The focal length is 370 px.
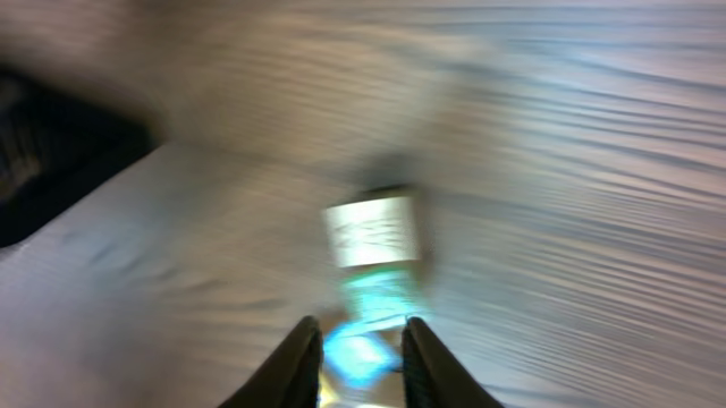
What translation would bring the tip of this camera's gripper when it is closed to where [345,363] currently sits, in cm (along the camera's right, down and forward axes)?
(-0.8, 5.4, 10.7)

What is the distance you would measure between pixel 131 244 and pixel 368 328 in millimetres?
187

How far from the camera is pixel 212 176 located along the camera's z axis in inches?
8.97

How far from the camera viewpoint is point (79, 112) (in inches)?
4.84

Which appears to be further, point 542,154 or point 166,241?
point 166,241

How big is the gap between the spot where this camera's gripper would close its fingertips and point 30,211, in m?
0.098

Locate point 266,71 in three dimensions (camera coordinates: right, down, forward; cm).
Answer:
(-5.2, -7.3, 20.4)

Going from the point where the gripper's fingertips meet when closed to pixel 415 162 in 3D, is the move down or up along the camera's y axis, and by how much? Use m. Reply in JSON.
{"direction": "up", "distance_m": 0.055}

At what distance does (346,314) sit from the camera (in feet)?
0.717

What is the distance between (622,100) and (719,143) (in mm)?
41

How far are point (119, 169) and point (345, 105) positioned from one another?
0.108 meters

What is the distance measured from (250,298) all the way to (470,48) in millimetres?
194

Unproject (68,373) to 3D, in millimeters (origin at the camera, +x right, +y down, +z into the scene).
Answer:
(-250, 147, 313)

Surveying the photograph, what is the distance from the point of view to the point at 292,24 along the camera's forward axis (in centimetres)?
19.4

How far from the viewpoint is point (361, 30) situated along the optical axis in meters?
0.184

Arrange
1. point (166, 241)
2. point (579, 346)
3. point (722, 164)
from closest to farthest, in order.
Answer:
point (722, 164) → point (579, 346) → point (166, 241)

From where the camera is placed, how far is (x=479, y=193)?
0.598ft

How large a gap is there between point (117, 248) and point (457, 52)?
0.263 metres

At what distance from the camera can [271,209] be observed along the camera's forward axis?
0.220 m

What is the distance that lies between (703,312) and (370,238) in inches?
5.99

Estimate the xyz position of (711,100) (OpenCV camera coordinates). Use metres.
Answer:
(0.142, -0.041, 0.148)

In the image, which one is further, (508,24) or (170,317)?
(170,317)

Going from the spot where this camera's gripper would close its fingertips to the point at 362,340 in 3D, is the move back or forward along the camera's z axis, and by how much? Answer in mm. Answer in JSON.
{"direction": "forward", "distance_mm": 98}

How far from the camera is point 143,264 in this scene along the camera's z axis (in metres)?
0.261

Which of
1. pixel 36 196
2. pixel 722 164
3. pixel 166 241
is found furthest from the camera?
pixel 166 241

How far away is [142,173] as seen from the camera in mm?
245

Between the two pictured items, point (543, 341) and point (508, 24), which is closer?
point (508, 24)
